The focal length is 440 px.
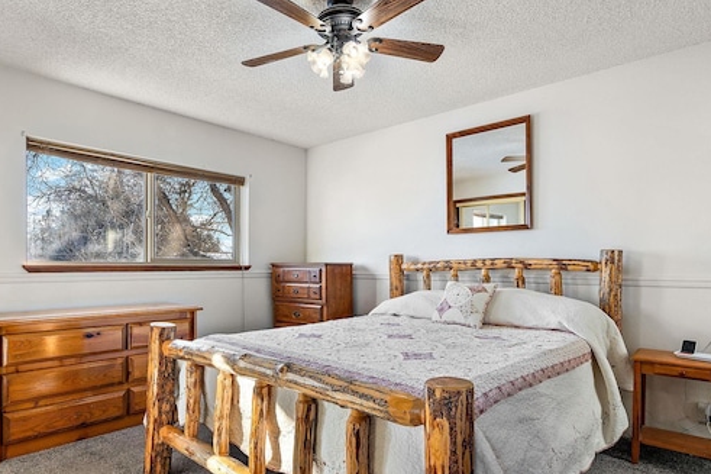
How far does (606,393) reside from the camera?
249cm

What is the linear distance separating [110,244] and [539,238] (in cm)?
346

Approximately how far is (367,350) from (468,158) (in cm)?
225

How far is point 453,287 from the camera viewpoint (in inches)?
128

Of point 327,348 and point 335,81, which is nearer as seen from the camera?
point 327,348

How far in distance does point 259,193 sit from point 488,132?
7.75 feet

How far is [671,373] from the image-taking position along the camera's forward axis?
2508mm

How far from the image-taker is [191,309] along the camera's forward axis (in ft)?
11.3

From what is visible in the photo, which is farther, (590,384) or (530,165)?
(530,165)

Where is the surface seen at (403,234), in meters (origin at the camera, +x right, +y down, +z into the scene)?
(0.46, -0.02, 4.30)

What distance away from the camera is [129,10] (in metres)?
2.40

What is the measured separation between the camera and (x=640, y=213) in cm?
303

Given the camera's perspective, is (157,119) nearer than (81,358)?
No

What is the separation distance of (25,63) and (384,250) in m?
3.17

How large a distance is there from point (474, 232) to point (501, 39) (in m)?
1.56

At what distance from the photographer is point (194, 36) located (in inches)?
105

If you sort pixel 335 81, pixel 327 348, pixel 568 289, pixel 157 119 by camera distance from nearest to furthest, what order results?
pixel 327 348 < pixel 335 81 < pixel 568 289 < pixel 157 119

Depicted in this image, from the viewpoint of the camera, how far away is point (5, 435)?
2.50 m

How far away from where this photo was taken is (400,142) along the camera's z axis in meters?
4.38

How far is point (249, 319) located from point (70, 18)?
2950 mm

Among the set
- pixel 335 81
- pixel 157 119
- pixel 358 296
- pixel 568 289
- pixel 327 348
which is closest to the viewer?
pixel 327 348

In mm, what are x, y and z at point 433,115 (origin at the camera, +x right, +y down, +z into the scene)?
(702, -1091, 4108)

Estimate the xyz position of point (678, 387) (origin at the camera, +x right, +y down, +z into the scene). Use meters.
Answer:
(2.05, 0.96, 2.82)
